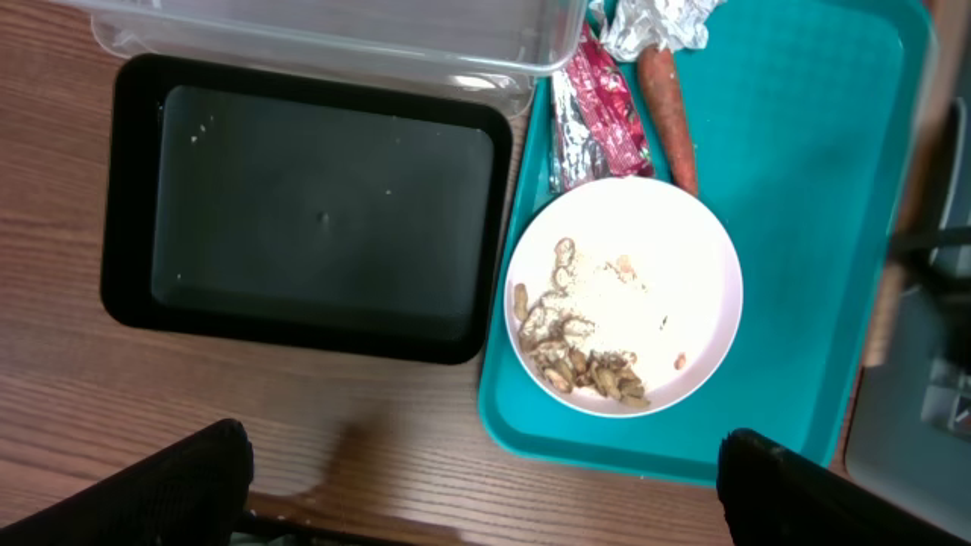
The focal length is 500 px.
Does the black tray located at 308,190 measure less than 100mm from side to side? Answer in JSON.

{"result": false}

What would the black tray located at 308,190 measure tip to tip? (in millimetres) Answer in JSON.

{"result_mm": 279}

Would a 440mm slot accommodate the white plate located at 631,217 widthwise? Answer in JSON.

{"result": true}

